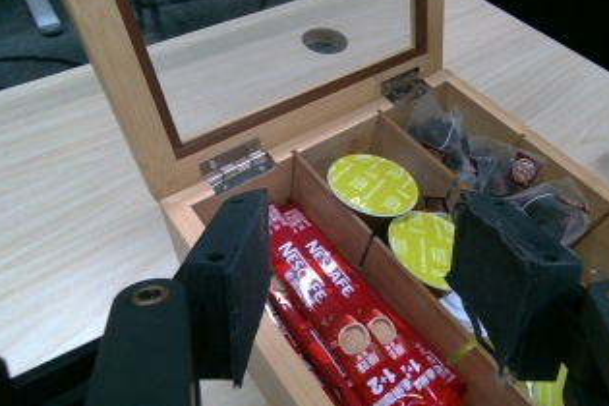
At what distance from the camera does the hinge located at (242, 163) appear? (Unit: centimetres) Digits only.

23.9

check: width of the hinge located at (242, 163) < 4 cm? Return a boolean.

True

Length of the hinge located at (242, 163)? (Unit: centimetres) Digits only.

3.5

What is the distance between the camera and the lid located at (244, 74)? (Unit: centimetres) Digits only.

23.6

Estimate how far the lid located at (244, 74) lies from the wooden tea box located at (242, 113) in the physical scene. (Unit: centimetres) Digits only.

2.2

